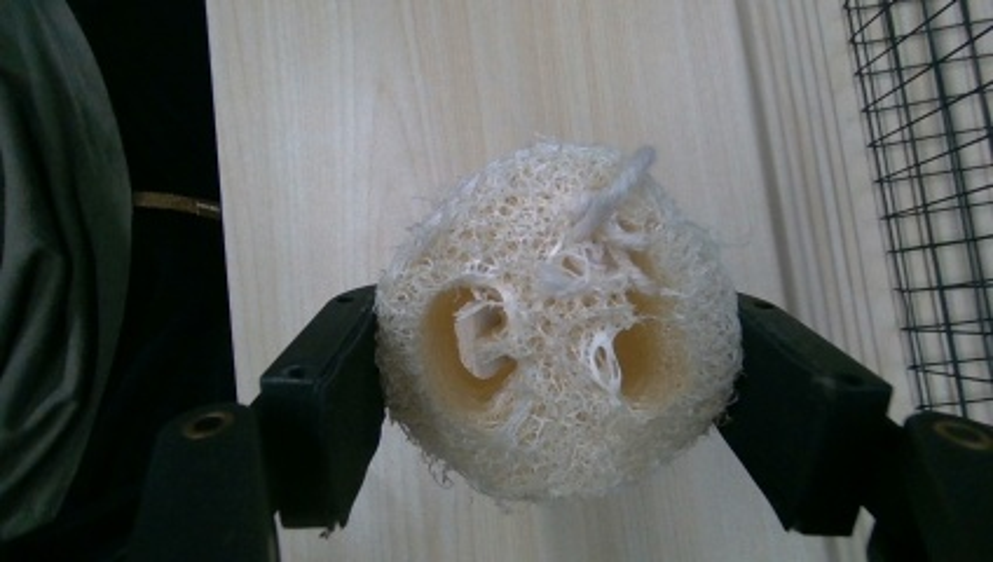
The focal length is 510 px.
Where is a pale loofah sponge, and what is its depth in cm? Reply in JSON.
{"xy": [560, 347], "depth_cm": 7.1}
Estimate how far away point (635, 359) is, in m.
0.076
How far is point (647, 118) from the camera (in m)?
0.193
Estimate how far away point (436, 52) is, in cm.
20.1
